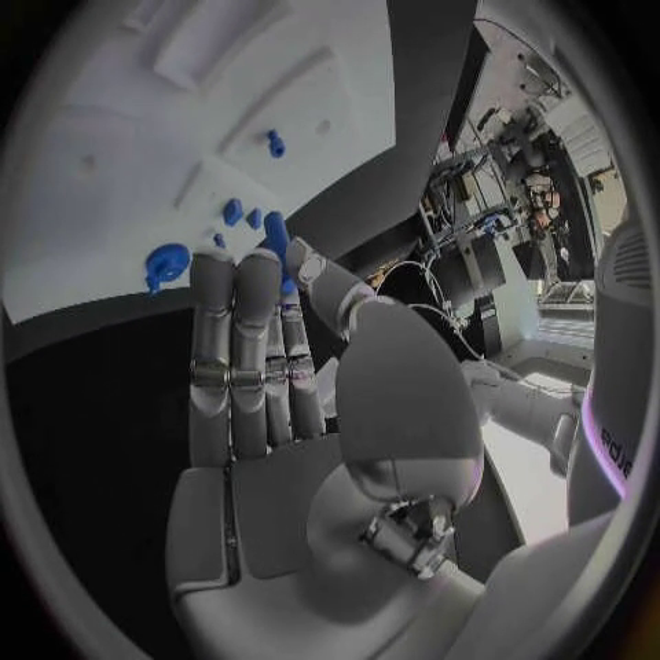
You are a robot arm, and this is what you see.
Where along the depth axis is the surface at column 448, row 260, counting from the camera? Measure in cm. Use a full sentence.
The depth of the surface at column 448, row 260 is 105.2 cm.

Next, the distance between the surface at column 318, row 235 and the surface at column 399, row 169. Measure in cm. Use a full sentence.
The 3D distance between the surface at column 318, row 235 and the surface at column 399, row 169 comes to 21.5 cm.

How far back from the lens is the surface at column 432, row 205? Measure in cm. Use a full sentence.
Judging by eye, the surface at column 432, row 205 is 103.7 cm from the camera.

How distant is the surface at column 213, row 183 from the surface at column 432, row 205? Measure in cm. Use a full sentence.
Measured in 3D, the distance from the surface at column 432, row 205 to the surface at column 213, row 183 is 135.5 cm.

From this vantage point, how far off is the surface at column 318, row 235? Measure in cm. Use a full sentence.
From the viewpoint of this photo, the surface at column 318, row 235 is 41.5 cm away.

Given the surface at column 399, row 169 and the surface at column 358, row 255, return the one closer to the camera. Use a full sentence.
Of the two, the surface at column 399, row 169 and the surface at column 358, row 255, the one nearest the camera is the surface at column 399, row 169.

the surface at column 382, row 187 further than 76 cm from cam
No

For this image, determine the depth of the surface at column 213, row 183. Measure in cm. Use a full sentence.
The depth of the surface at column 213, row 183 is 14.0 cm.

